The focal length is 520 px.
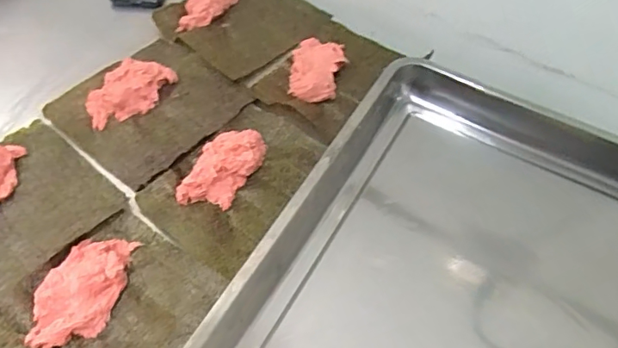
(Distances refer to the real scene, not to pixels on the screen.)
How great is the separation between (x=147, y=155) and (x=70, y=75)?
0.170 metres

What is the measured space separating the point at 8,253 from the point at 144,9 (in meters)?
0.385

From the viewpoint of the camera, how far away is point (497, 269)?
0.932 metres

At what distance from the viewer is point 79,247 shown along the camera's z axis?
0.508 meters

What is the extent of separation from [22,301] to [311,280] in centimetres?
26.9

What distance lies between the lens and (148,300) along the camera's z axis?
49.8cm

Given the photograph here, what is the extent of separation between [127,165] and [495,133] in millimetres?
447

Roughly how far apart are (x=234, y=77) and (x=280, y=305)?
0.313m

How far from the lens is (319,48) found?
677 millimetres

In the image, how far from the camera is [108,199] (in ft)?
1.831

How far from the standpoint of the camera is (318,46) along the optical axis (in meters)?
0.683

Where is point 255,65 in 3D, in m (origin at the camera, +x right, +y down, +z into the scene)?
(-0.070, -0.141, 0.677)

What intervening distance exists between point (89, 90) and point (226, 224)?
0.250 metres

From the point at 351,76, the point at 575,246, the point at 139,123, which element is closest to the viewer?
the point at 139,123

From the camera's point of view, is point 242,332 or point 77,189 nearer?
point 242,332

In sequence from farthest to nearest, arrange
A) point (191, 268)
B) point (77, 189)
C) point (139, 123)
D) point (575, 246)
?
point (575, 246) → point (139, 123) → point (77, 189) → point (191, 268)

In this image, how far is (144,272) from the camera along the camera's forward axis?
20.15 inches

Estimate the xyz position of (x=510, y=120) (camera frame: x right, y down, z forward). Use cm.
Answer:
(24.8, -6.6, 63.9)

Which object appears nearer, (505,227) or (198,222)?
(198,222)

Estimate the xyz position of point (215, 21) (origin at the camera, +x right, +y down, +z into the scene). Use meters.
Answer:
(-0.130, -0.213, 0.726)

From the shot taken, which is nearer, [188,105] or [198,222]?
[198,222]

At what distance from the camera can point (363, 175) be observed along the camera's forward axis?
0.596 metres

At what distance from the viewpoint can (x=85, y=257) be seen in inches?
19.40
